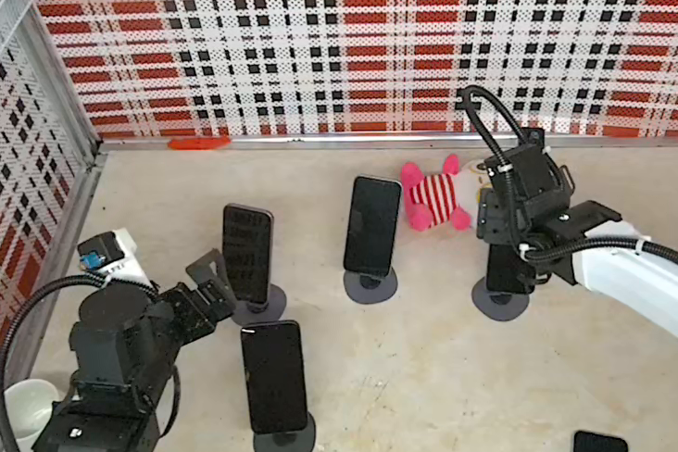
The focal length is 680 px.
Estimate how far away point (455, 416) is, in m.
0.909
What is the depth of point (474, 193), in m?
1.063
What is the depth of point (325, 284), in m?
1.040
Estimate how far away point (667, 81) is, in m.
1.188
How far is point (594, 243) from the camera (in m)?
0.638
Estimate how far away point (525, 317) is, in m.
1.008
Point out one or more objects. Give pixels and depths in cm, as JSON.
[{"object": "black phone", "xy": [369, 244], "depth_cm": 96.4}, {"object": "grey phone stand", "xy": [273, 311], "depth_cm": 101.3}, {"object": "grey phone stand", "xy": [501, 307], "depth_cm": 101.8}, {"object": "grey phone stand", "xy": [272, 446], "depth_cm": 88.3}, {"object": "grey phone stand", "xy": [361, 287], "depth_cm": 103.8}, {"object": "black phone", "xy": [248, 232], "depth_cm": 92.4}]
